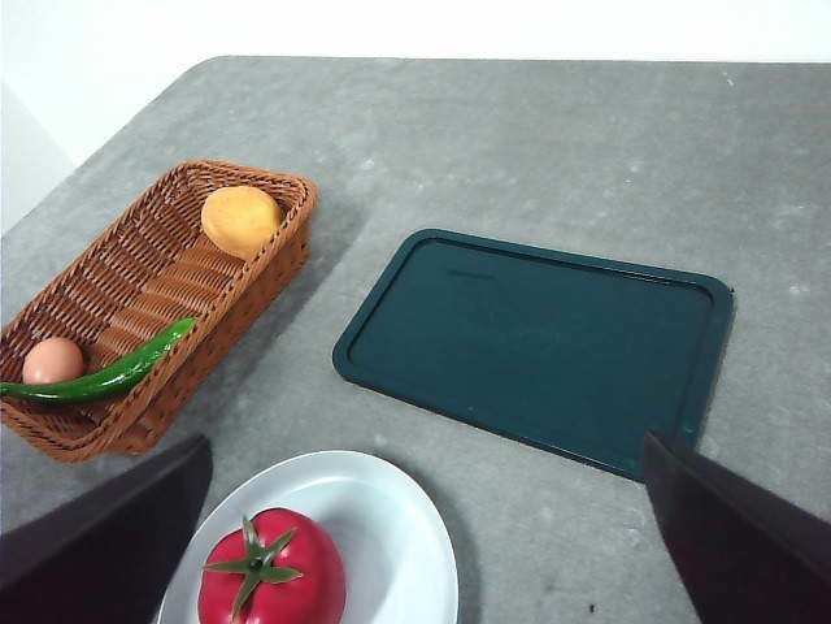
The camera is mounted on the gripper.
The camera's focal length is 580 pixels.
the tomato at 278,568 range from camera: 308 mm
